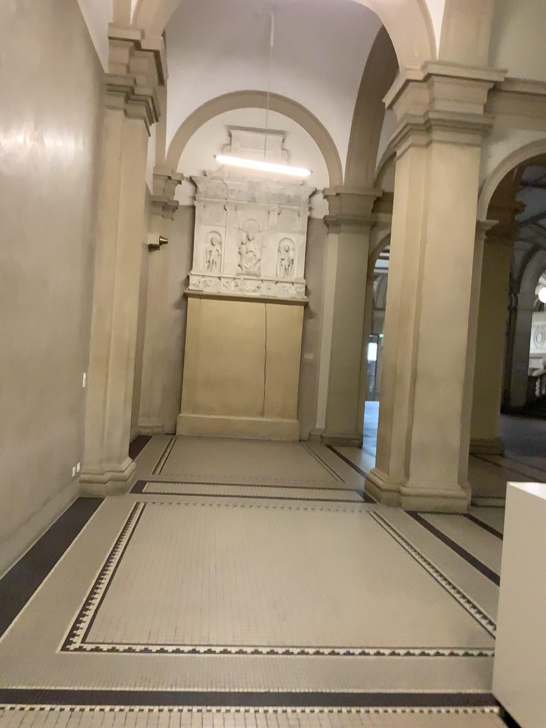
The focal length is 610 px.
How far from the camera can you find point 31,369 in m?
4.13

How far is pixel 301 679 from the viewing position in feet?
9.28

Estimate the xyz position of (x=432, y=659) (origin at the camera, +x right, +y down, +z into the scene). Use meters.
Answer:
(0.81, 1.52, 3.11)

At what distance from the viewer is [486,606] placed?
12.7 feet

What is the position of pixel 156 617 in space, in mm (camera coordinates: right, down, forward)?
(-656, 1421, 3383)

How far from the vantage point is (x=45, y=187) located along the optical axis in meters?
4.13

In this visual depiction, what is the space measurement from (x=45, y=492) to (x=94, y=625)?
175 cm

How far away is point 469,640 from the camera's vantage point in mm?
3373

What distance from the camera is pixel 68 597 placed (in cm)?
354

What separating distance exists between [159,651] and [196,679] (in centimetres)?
32

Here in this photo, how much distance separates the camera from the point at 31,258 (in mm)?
3943

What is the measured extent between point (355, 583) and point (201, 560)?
110 centimetres

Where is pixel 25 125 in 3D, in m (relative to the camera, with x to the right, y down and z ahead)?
(-1.52, -1.45, 3.71)

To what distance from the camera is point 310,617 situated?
3.51 m

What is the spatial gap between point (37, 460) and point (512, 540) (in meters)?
3.27

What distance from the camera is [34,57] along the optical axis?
388 centimetres
